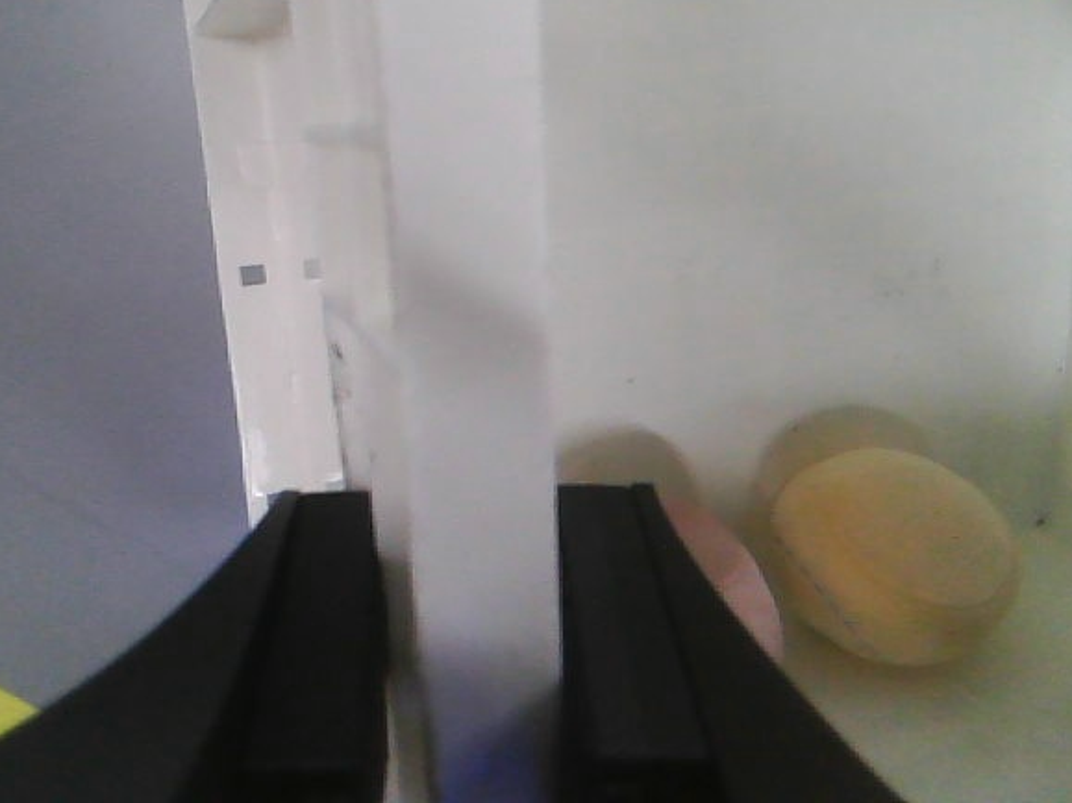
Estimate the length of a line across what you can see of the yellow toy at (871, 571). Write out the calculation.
Real size ~ 7.7 cm
Edges: (817, 629), (961, 478)
Size in pixels = sqrt((961 - 817)**2 + (629 - 478)**2) = 209 px
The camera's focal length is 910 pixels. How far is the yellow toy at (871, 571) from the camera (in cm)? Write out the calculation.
Depth = focal length * real size / size in pixels = 910 * 7.7 / 209 = 33.5 cm
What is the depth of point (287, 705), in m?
0.076
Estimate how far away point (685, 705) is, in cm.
7.2
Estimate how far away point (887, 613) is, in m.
0.300
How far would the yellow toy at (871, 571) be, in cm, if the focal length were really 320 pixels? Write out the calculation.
Depth = focal length * real size / size in pixels = 320 * 7.7 / 209 = 11.8 cm
